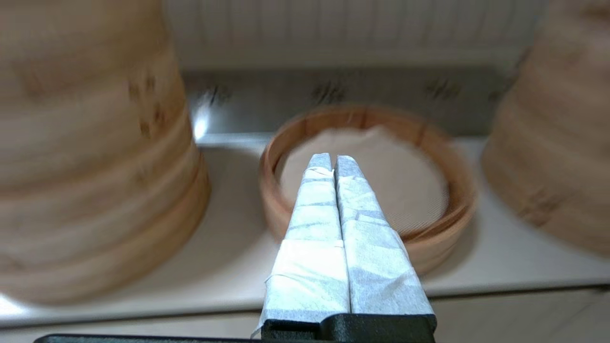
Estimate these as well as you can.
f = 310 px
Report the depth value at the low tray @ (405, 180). It's roughly 427 mm from the lens.
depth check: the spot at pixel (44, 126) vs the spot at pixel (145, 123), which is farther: The spot at pixel (145, 123) is the farther one.
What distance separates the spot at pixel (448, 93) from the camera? The depth is 711 mm.
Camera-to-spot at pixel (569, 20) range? About 320 mm from the camera.
